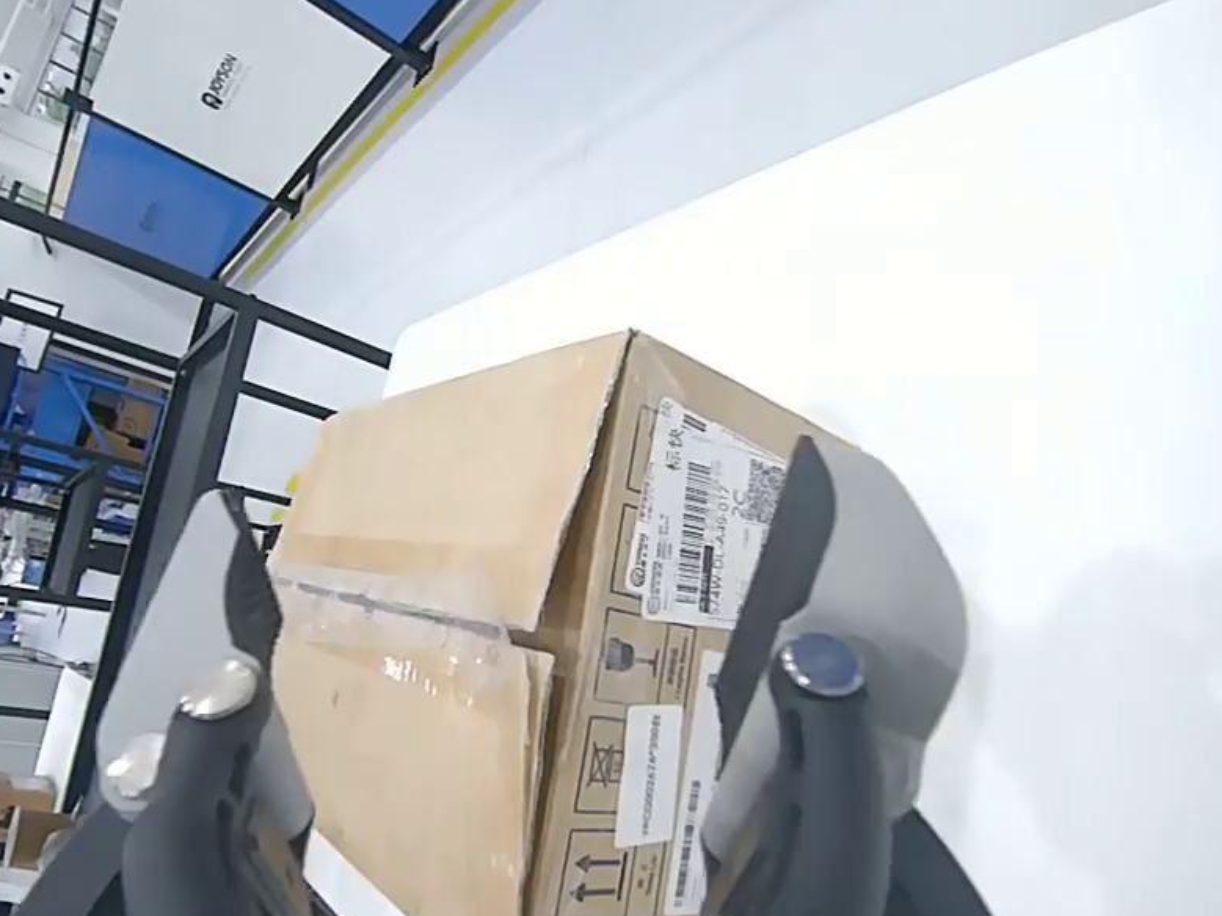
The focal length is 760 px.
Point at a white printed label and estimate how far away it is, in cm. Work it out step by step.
Position in the image: (708, 535)
Opposite edges: (683, 625), (723, 425)
Size in pixels = sqrt((723 - 683)^2 + (625 - 425)^2) = 204 px
Real size ≈ 8.1 cm
Depth = focal length * real size / size in pixels = 760 * 8.1 / 204 = 30.2 cm
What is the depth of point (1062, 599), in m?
0.287
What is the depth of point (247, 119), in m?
2.887
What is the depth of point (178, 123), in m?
2.922
